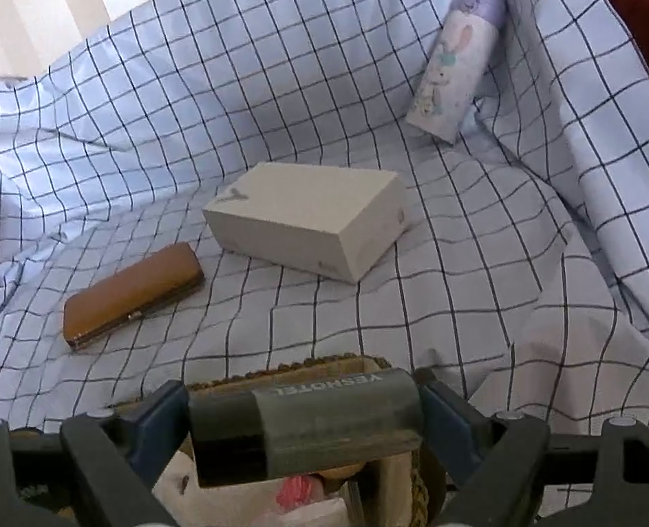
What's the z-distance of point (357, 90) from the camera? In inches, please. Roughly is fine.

Depth: 24 inches.

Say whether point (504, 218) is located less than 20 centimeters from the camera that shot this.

No

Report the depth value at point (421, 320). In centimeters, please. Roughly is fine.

Roughly 35 centimeters.

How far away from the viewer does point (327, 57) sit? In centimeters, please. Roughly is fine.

That's 60 centimeters.

